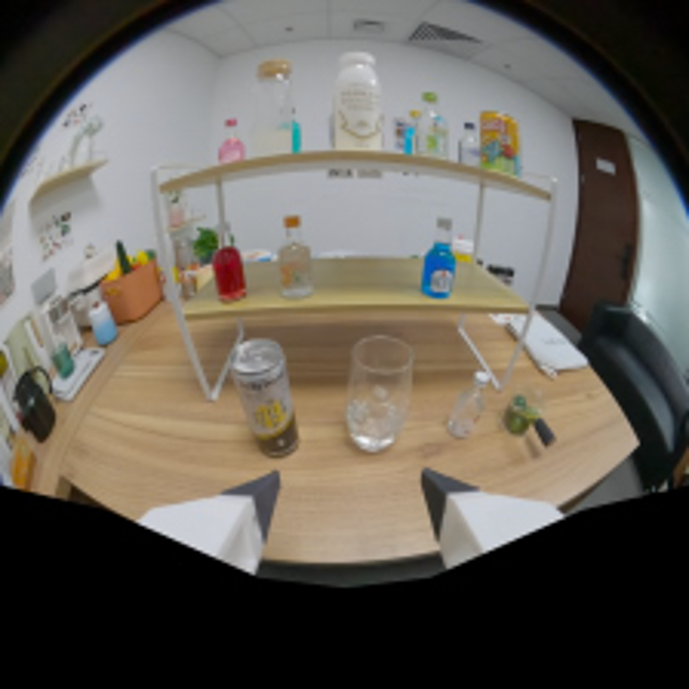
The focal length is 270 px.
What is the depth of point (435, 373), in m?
0.45
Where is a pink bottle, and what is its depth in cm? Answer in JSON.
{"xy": [232, 143], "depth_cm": 27.6}
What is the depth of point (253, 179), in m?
1.65
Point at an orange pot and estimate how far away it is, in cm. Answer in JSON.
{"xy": [133, 290], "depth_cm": 57.2}
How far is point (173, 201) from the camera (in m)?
1.08
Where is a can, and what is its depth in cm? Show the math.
Position in the image: (266, 398)
Opposite edges: (242, 399), (291, 391)
Span in the image = sqrt((291 - 242)^2 + (399 - 391)^2) = 50 px
Real span ≈ 5.0 cm
Depth = focal length * real span / span in the image = 270 * 5.0 / 50 = 27.0 cm
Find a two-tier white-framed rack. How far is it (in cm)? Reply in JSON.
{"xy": [355, 287], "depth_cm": 34.5}
